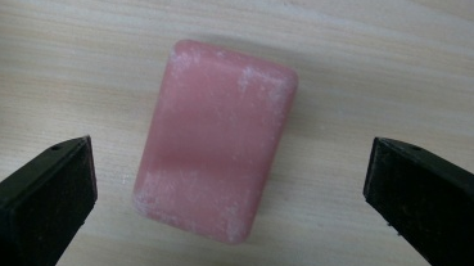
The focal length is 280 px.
Q: What is the length of the pink soap bar at its widest or tallest, whichever is longer in inches? Just the number.
A: 2.9
Q: Width of the pink soap bar please. (in inches) Just the number.
A: 2.0
Q: Give the depth of the pink soap bar relative to the camera. (in inches) Just the number.
A: 4.2
